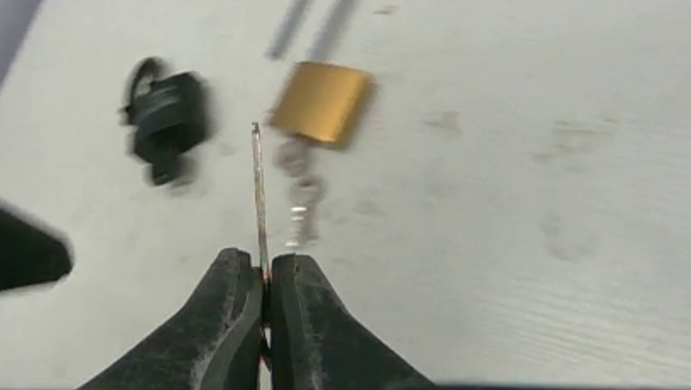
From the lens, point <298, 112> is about 17 in away.
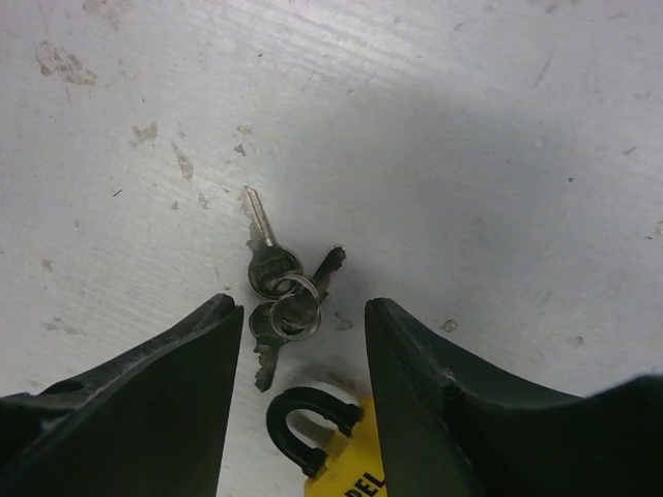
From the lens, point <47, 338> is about 7 in away.
